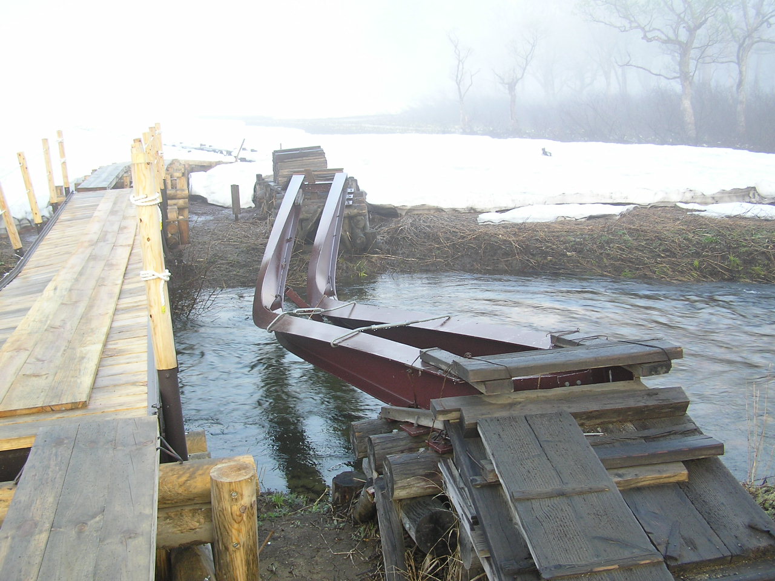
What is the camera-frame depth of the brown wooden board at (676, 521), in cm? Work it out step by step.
Opposite edges: (621, 491), (728, 561)
True size parallel to the image plane ≈ 43.9 cm
Size in pixels = √((728 - 621)² + (561 - 491)²) = 128 px
Focal length ≈ 650 px
Distance = focal length × true size / size in pixels = 650 × 43.9 / 128 = 222.9 cm
